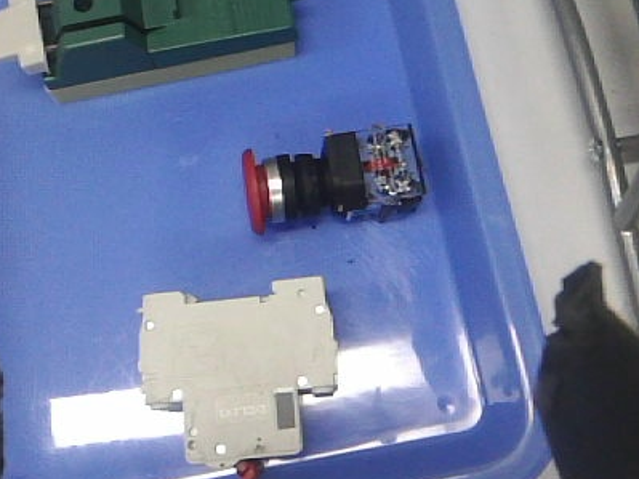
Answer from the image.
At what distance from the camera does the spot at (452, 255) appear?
348 mm.

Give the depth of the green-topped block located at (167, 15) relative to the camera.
346 mm.

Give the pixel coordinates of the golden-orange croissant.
Not in view.

